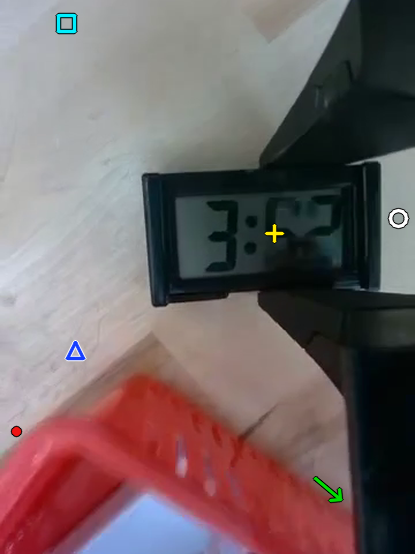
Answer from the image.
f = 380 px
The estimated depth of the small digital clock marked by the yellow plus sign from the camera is ninety-three millimetres.
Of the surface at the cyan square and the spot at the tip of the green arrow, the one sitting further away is the spot at the tip of the green arrow.
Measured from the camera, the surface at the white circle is one hundred five millimetres away.
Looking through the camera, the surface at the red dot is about one hundred seven millimetres away.
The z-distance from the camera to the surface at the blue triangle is one hundred five millimetres.
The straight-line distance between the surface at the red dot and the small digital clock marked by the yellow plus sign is ninety millimetres.
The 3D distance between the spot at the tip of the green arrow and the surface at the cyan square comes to one hundred fifty-five millimetres.
